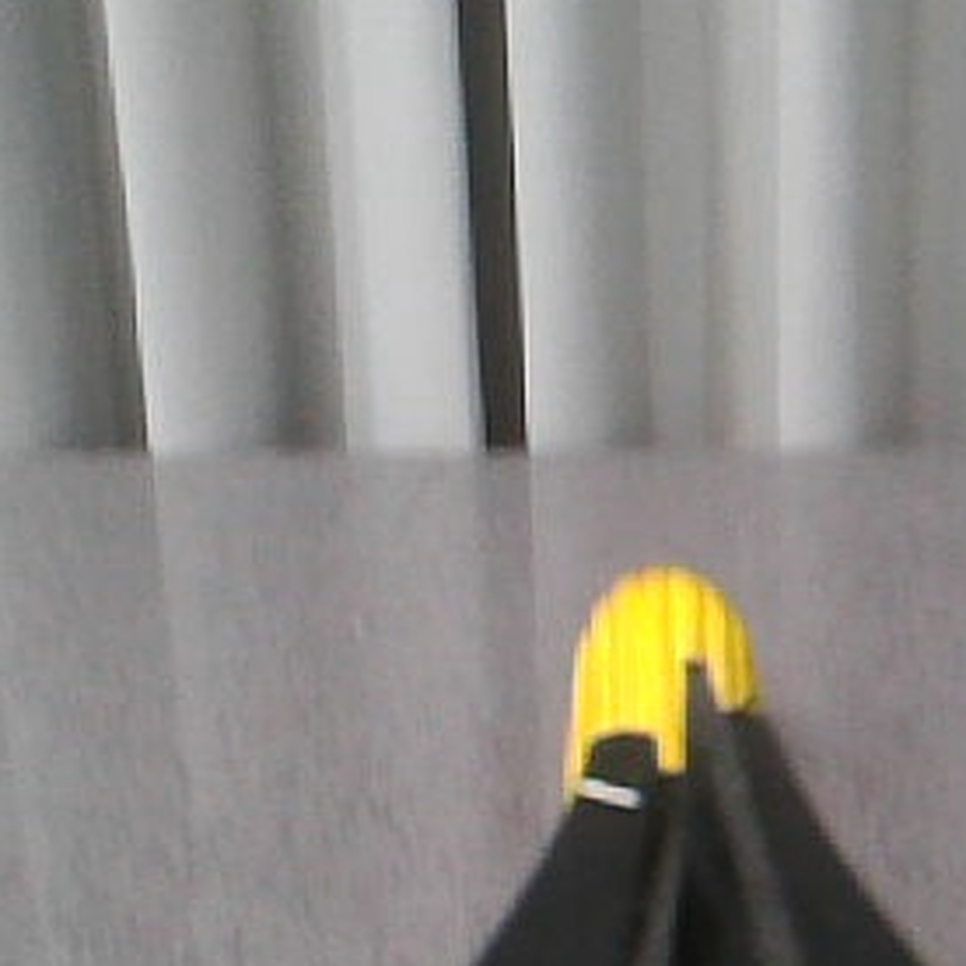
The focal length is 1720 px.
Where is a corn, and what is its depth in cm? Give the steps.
Pixel: (659, 645)
Endpoints: (572, 679), (754, 679)
Size in the image = 754 - 572 = 182 px
Real size: about 4.7 cm
Depth = focal length * real size / size in the image = 1720 * 4.7 / 182 = 44.4 cm
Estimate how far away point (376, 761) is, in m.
0.488
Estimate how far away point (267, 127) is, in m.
0.776
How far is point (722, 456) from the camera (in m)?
0.772
